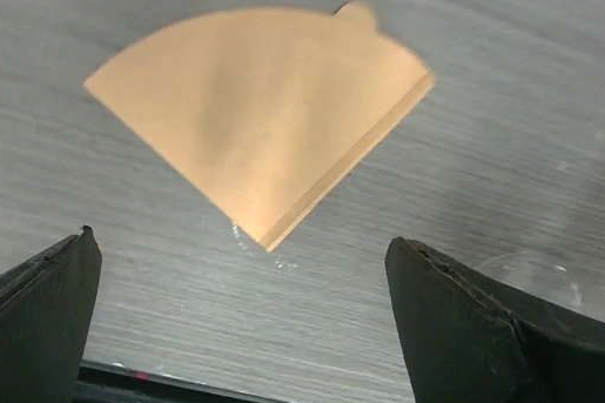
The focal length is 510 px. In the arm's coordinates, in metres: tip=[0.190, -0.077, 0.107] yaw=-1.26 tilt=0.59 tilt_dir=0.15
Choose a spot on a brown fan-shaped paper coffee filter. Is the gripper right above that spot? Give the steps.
Brown fan-shaped paper coffee filter: pixel (257, 118)
Where the gripper would land: (226, 169)
Error right in the image ≈ 0.014 m
Error up in the image ≈ 0.025 m
Image right, in the arm's axes = (cos(yaw), sin(yaw)) = (cos(-1.26), sin(-1.26)) = (0.306, -0.952)
Image up, in the arm's axes = (-sin(yaw), cos(yaw)) = (0.952, 0.306)
Move = error right * image right + error up * image up = 0.014 * (0.306, -0.952) + 0.025 * (0.952, 0.306) = (0.028, -0.006) m
New position = tip + move = (0.190, -0.077) + (0.028, -0.006) = (0.218, -0.083) m
Distance to move = sqrt(0.028^2 + (-0.006)^2) = 0.029 m
Lined up (within 0.02 m)? 0.029 >= 0.02, so no
